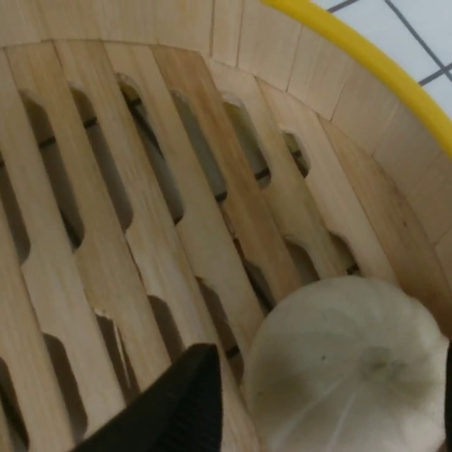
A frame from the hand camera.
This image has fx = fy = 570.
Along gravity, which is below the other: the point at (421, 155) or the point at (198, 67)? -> the point at (198, 67)
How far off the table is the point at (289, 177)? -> 2.7 cm
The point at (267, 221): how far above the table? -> 2.6 cm
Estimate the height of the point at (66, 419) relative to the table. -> 2.6 cm
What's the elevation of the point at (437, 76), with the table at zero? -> 0.0 cm
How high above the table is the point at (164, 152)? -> 2.5 cm
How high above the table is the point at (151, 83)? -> 2.6 cm
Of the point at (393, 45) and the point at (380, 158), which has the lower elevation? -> the point at (393, 45)
